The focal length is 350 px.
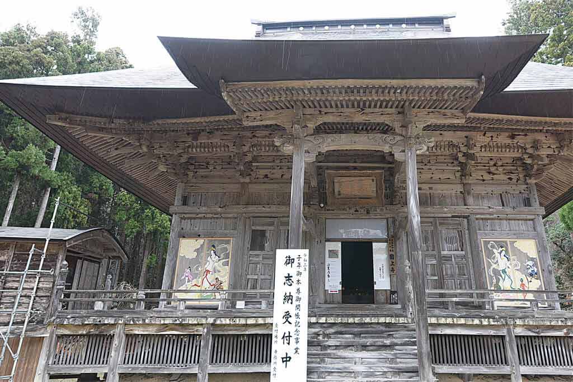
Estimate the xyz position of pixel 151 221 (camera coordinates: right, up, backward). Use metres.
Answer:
(-8.35, -1.87, -21.47)

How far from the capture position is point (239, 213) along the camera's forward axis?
924cm

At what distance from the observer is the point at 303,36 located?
38.0 feet

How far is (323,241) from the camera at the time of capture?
361 inches

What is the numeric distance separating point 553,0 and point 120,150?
23.3 metres

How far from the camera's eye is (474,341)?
6.66 metres

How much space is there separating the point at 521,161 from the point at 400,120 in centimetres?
460

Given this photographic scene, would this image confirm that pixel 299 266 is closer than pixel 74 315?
Yes

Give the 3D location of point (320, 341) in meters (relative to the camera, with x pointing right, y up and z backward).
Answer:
(0.62, -2.74, -6.32)

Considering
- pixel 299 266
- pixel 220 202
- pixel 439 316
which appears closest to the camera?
pixel 299 266

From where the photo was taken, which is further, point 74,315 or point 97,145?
point 97,145

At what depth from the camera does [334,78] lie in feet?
19.5

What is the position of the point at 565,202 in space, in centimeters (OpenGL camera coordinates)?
(920, -39, -1146)

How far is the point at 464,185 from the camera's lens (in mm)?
9133

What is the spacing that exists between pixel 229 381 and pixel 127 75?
730 centimetres

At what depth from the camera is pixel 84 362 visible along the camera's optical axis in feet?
23.0

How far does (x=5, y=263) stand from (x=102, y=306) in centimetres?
358

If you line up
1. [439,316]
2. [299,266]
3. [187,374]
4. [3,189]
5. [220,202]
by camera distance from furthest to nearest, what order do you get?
[3,189], [220,202], [187,374], [439,316], [299,266]

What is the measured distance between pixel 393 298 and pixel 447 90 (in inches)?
206

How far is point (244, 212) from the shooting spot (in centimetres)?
921

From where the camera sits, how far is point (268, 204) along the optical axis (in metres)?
9.32

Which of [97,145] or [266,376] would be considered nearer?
[266,376]

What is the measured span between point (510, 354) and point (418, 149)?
413 cm
